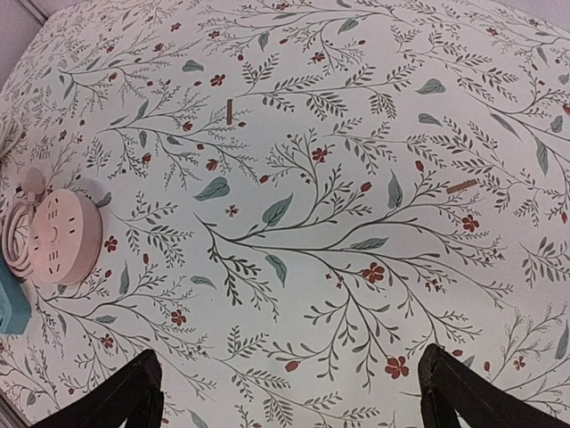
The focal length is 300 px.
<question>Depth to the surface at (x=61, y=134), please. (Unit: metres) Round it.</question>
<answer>About 0.33 m.</answer>
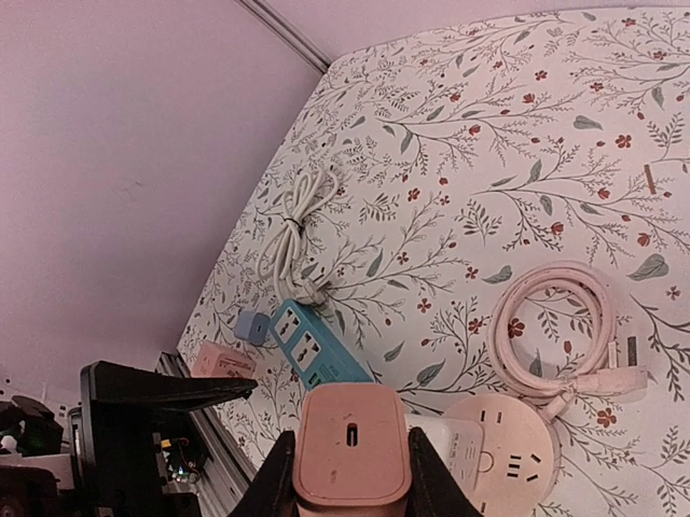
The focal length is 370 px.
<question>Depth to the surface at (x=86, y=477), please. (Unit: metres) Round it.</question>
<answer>About 0.12 m.</answer>
